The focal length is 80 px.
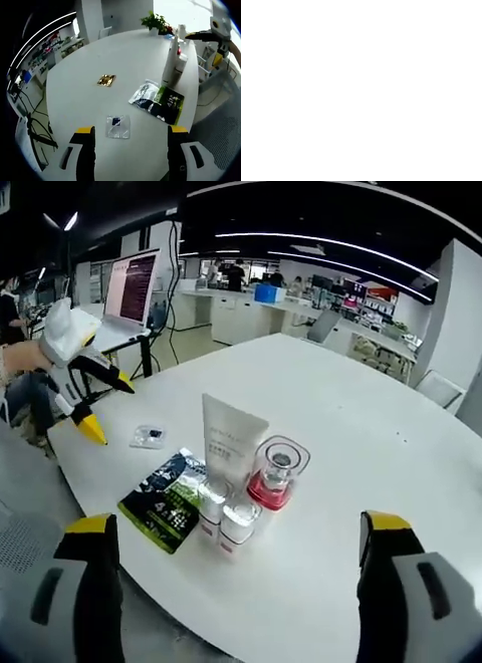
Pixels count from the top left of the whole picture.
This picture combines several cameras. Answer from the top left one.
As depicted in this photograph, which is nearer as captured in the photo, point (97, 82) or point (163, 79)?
point (163, 79)

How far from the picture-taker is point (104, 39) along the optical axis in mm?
807

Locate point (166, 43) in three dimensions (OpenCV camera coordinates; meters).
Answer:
(0.380, -0.493, 0.614)

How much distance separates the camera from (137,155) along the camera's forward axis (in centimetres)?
14.5

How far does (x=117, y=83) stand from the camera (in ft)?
0.955

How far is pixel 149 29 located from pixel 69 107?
3.665 feet

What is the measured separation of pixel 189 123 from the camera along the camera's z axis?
17.2cm

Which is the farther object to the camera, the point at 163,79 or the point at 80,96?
the point at 80,96

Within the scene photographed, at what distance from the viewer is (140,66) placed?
0.349 meters

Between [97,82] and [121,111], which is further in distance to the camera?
[97,82]

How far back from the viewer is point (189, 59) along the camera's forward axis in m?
0.407

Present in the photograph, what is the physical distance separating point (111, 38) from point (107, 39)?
62 millimetres

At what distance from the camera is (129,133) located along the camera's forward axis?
0.181 m

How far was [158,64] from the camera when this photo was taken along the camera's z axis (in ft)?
1.167

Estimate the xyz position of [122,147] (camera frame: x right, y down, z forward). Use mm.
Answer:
(-15, 131, 160)

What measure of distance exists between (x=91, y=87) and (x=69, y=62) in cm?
49.8

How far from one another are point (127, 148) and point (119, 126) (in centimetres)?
6.3
